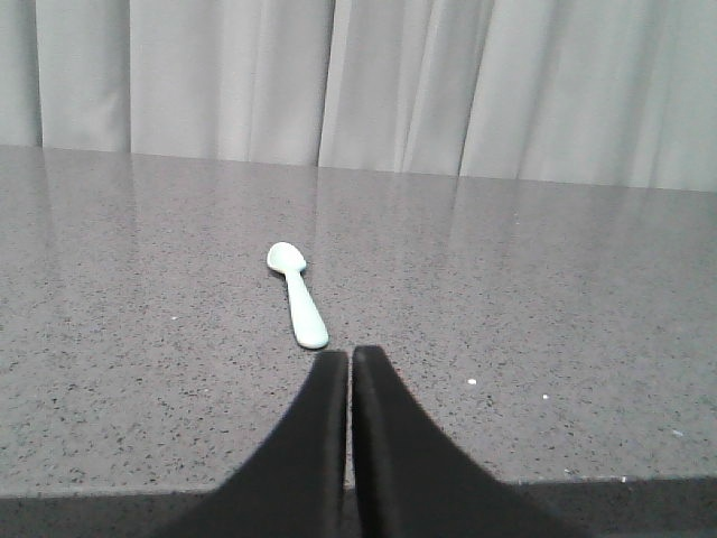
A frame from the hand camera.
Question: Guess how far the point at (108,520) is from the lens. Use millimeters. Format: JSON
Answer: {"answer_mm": 243}

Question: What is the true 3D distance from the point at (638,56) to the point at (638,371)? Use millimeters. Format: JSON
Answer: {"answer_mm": 666}

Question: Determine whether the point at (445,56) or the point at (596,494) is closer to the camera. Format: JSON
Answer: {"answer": "point at (596,494)"}

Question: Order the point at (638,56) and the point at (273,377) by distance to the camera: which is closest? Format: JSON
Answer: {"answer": "point at (273,377)"}

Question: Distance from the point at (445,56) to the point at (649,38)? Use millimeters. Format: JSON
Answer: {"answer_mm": 325}

